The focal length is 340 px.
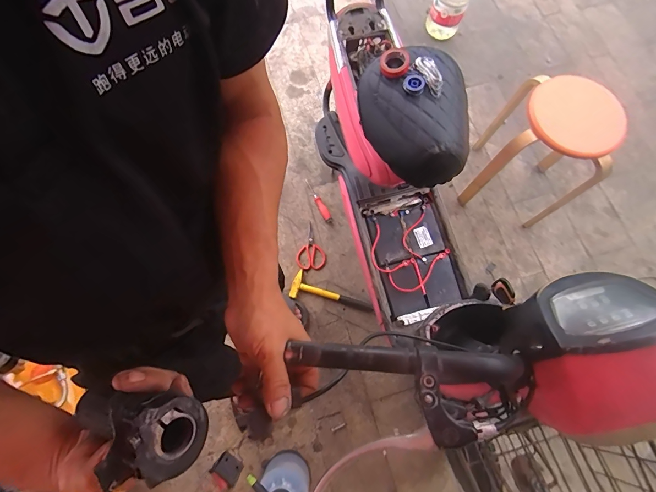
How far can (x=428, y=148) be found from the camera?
638 millimetres

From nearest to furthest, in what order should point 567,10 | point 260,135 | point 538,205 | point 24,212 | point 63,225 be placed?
point 24,212 → point 63,225 → point 260,135 → point 538,205 → point 567,10

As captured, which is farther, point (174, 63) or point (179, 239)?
point (179, 239)

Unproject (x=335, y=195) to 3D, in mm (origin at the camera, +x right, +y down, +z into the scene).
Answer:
(32, -203, 1374)

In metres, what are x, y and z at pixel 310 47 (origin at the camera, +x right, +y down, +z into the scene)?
(-0.082, -0.908, 1.558)

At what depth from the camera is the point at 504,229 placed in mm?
1398

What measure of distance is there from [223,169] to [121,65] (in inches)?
6.44

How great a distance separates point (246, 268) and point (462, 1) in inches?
65.16

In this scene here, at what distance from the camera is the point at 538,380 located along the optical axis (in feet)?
1.15

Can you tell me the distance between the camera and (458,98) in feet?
2.22

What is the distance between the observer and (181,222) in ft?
0.96

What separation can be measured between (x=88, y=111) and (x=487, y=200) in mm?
1493

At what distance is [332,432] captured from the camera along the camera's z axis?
1.14 meters

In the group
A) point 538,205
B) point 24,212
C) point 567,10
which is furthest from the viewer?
point 567,10

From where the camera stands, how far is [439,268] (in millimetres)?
1011

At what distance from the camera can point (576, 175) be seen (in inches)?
60.22

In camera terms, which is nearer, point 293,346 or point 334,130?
point 293,346

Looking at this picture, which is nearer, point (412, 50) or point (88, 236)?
point (88, 236)

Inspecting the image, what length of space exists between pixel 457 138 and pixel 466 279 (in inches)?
19.74

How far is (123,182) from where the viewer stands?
0.22m

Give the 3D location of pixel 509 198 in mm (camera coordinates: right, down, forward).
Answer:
(781, -203, 1470)

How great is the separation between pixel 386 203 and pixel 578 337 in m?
0.77

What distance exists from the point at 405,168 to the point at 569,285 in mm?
380
